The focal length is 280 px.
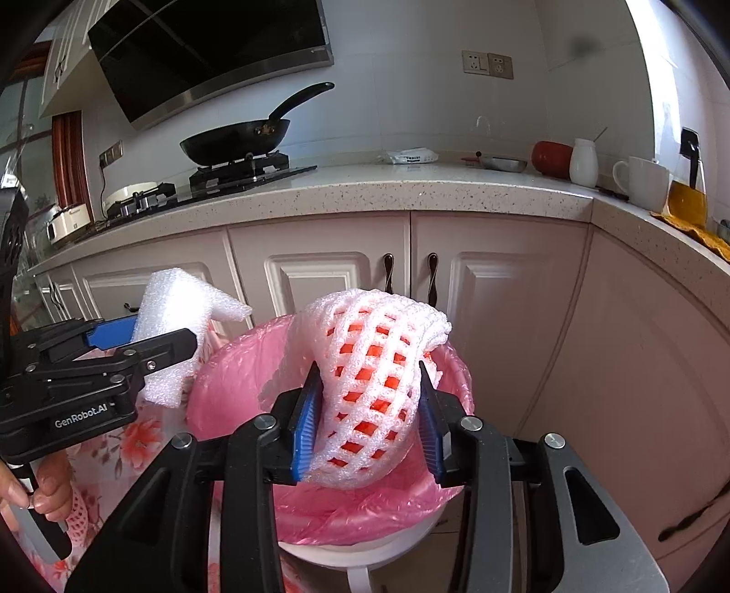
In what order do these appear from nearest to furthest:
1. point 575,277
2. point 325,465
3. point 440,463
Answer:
point 440,463
point 325,465
point 575,277

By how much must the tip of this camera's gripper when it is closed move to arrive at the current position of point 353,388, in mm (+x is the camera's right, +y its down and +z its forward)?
(-6, -6, -34)

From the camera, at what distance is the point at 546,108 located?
64.0 centimetres

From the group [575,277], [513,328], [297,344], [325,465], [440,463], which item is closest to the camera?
[440,463]

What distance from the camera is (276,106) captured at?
76.3 centimetres

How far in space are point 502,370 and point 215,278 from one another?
577 millimetres

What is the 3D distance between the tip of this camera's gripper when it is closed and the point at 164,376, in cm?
12.0

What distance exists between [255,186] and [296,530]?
0.52 meters

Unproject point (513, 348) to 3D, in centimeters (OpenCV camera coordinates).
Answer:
(27.1, 8.6, 46.8)

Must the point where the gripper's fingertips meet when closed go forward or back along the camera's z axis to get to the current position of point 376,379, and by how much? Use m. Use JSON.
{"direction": "back", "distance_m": 0.034}

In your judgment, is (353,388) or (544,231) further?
(544,231)

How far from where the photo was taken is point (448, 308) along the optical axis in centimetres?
44.3

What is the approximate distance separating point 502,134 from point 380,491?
0.99 m

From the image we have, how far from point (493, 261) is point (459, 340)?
0.15 meters

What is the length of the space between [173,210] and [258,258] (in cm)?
18.5

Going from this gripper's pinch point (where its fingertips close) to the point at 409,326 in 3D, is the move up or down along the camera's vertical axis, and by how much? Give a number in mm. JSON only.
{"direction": "up", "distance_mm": 26}

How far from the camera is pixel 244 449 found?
63 mm

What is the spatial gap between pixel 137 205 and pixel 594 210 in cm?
99.3

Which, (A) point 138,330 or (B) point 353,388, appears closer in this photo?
(B) point 353,388

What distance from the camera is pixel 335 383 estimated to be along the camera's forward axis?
99mm

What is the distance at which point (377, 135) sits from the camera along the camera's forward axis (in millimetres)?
796

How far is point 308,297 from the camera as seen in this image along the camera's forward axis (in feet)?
1.51

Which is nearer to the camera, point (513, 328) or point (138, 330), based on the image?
point (138, 330)

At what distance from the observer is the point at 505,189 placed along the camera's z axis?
308mm

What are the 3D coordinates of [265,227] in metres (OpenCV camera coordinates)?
(-0.156, -0.113, 0.401)

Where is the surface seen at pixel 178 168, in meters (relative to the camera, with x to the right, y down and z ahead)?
(-0.796, -0.563, 0.895)

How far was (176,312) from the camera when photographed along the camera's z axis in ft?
0.47
